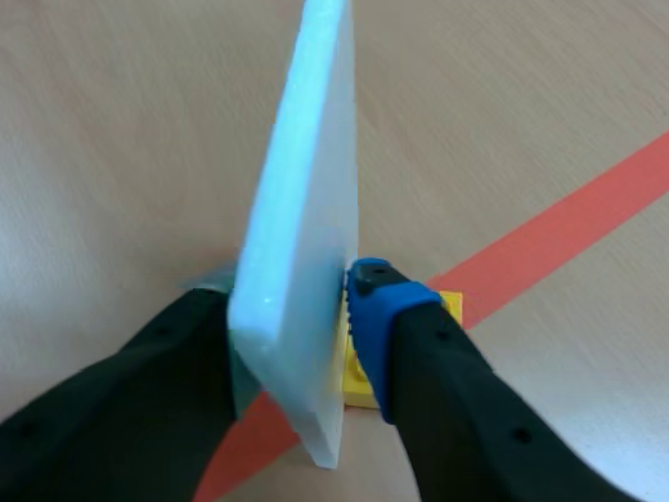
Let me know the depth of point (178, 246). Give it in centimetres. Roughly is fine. Approximately 18 centimetres.
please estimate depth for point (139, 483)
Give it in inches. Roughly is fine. Approximately 3 inches.
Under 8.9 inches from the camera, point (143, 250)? Yep.
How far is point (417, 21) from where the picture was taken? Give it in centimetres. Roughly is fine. Approximately 23 centimetres.
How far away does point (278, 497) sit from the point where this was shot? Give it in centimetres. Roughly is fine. Approximately 14 centimetres.
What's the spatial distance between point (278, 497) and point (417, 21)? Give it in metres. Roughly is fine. Approximately 0.20 metres.
